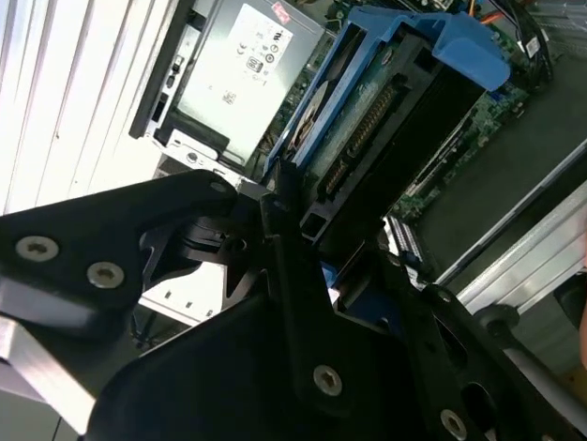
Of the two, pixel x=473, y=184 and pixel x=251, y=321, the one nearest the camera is pixel x=251, y=321.
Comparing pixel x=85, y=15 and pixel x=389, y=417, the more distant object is pixel x=85, y=15.
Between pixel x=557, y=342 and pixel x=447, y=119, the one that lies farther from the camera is pixel x=557, y=342.
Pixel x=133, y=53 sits 17.6 inches from the camera.
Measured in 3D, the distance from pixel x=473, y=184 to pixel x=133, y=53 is 17.3 inches.
